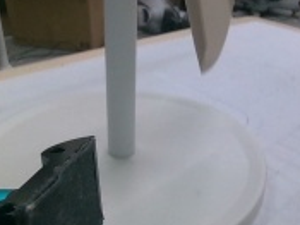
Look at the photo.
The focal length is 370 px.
The spot at x=7, y=23 sits 2.53 m from the camera.
The nearer to the camera, of the spot at x=7, y=19 and the spot at x=221, y=88, is the spot at x=221, y=88.
The spot at x=237, y=24 sits 0.65 m from the camera.
The nearer to the camera, of the spot at x=26, y=214 and the spot at x=170, y=23, is the spot at x=26, y=214.
Relative to the camera, the spot at x=280, y=2 sits at a depth of 3.99 m.
